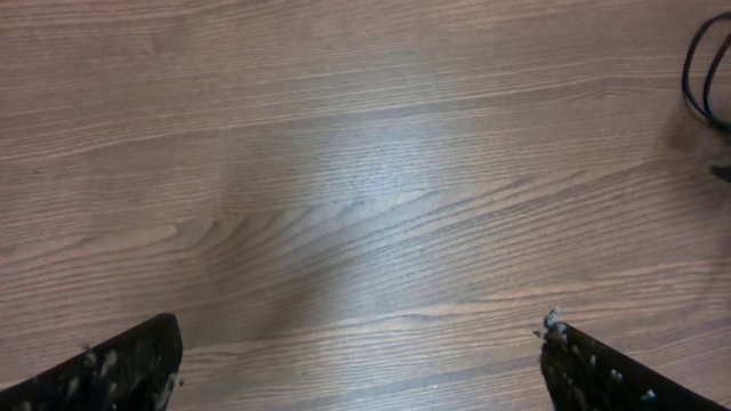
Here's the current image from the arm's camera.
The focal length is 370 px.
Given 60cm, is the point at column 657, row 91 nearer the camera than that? Yes.
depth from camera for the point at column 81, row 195 35.3cm.
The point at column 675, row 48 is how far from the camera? 43.6cm.
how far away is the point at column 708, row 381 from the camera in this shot 42.4cm.
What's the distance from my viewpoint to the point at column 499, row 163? 40.5cm.
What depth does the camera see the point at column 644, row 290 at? 41.9cm.
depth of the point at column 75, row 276 34.9cm.
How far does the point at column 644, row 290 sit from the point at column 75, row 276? 59.9cm.
